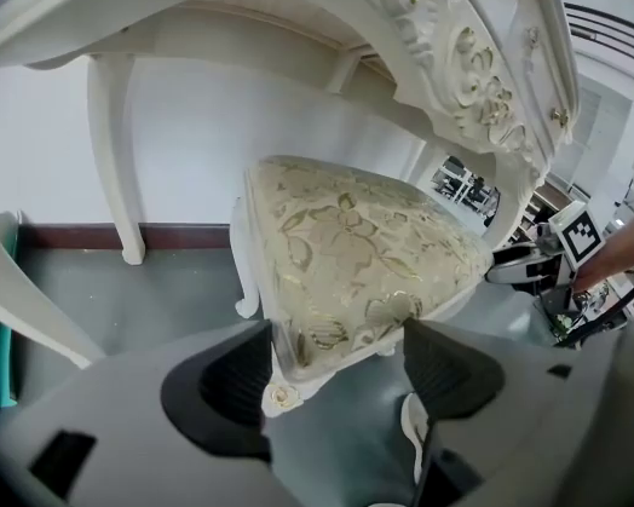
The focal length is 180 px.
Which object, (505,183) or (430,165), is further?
(430,165)

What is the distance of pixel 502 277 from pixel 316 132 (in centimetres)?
52.3

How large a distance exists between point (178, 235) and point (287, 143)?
0.453 meters

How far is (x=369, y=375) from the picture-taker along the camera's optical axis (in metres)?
0.470

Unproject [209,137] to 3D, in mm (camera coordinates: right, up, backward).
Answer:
(-267, 273, -367)

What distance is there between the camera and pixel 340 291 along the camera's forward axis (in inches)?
3.56

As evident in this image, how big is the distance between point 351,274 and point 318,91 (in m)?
0.484

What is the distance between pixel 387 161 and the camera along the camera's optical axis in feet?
1.904

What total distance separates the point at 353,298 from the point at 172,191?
0.579 m

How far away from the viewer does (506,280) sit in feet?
0.586

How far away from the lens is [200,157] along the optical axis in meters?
0.395

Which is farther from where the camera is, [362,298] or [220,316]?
[220,316]

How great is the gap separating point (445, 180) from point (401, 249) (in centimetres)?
567.8

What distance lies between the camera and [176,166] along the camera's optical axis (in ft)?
1.266

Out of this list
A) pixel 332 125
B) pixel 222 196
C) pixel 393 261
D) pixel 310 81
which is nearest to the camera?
pixel 393 261

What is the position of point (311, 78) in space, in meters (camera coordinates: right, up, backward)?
(-0.024, 0.410, -0.323)

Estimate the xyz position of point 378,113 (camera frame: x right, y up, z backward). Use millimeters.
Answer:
(174, 417, -433)

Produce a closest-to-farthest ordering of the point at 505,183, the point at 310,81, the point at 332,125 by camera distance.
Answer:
the point at 505,183, the point at 310,81, the point at 332,125

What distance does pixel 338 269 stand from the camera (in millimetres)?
97

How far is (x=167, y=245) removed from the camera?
543mm

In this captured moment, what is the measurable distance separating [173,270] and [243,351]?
62.1 cm

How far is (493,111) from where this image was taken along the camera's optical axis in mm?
79

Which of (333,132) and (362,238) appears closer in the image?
(362,238)
